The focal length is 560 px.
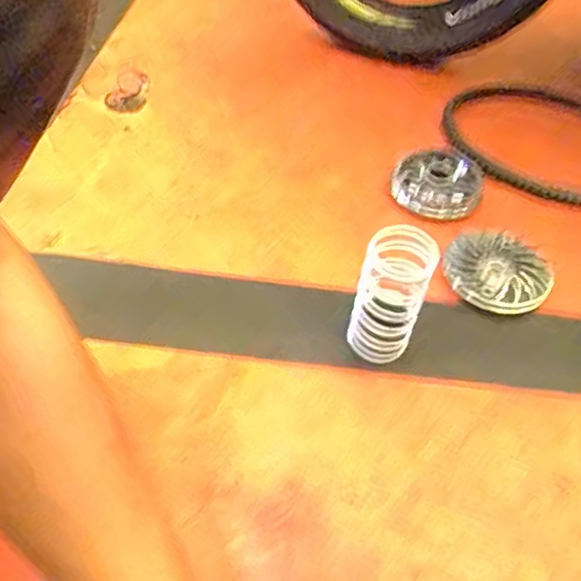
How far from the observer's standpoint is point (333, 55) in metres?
0.920

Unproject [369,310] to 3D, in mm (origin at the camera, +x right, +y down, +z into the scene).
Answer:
(71, 18, 503)

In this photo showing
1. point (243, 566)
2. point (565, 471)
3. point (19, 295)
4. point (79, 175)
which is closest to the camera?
point (19, 295)

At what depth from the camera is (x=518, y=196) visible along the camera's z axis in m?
0.719

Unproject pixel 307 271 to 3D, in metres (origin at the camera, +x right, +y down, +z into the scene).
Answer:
(0.026, -0.029, 0.858)

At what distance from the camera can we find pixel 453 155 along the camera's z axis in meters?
0.733

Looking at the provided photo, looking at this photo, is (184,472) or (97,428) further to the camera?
(184,472)

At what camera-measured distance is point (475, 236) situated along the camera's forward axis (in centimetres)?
65.7

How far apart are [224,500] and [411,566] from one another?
151 mm

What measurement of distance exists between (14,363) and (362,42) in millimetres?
800

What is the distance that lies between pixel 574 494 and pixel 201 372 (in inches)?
13.24

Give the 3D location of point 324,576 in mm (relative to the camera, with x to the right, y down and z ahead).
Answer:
(25, 213, 416)

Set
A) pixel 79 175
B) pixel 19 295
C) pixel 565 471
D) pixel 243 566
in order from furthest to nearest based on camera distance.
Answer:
pixel 79 175
pixel 565 471
pixel 243 566
pixel 19 295

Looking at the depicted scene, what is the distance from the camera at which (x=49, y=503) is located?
24.9 cm

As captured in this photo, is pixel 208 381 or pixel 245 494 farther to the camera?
pixel 208 381

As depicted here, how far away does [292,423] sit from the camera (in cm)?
49.0

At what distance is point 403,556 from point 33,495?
29.3 cm

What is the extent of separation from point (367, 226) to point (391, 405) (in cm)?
33.4

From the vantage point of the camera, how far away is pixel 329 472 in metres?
0.467

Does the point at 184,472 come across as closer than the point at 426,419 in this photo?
Yes

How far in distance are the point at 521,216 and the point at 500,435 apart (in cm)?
36.0

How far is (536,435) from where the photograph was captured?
498 millimetres

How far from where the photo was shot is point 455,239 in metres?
0.654
